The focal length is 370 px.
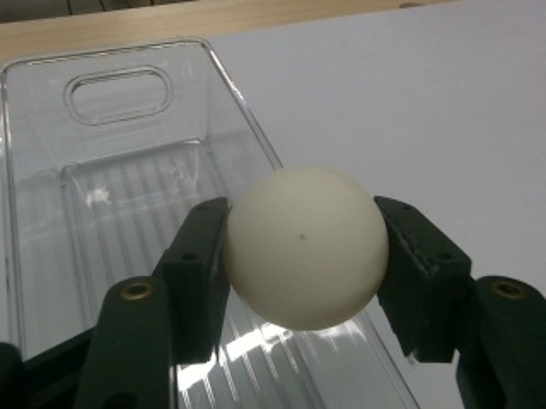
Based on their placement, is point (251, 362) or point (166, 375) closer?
point (166, 375)

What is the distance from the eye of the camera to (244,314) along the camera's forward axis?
0.623ft

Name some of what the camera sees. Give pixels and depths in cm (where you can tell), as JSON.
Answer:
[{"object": "white ping-pong ball", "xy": [304, 247], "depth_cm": 6.5}, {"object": "cut-out handle", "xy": [116, 86]}]

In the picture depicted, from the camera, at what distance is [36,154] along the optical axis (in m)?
0.212

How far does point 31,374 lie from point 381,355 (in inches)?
6.54

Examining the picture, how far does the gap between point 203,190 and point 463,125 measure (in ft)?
0.704

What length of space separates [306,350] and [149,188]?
13.1cm

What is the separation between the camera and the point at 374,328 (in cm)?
19.4

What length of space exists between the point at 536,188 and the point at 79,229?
30.7 cm

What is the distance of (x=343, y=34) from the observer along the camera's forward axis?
35.4 cm

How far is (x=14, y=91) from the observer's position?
6.88 inches

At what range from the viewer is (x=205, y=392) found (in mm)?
168

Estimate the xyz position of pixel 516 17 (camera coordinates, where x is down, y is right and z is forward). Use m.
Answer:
(-0.210, 0.273, 0.419)

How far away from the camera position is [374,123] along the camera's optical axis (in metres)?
0.287

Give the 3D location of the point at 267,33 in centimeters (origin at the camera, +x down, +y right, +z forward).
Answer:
(-15.8, -0.6, 34.0)

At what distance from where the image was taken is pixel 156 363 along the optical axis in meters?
0.053

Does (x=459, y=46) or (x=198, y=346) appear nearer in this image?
(x=198, y=346)

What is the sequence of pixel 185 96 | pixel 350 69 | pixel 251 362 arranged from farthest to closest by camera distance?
pixel 350 69 → pixel 185 96 → pixel 251 362
